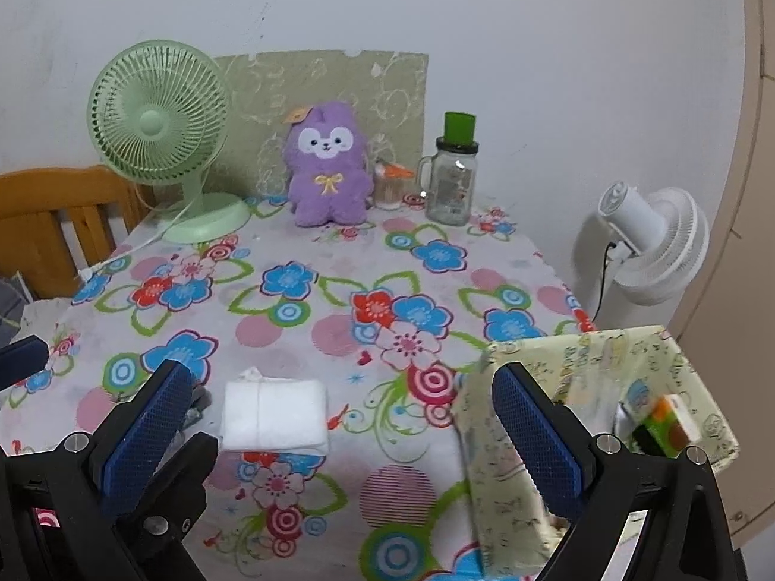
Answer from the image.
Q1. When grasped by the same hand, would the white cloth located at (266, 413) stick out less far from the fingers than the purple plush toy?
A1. yes

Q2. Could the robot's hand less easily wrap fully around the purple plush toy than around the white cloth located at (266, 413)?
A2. yes

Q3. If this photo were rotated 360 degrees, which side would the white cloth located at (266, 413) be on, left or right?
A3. left

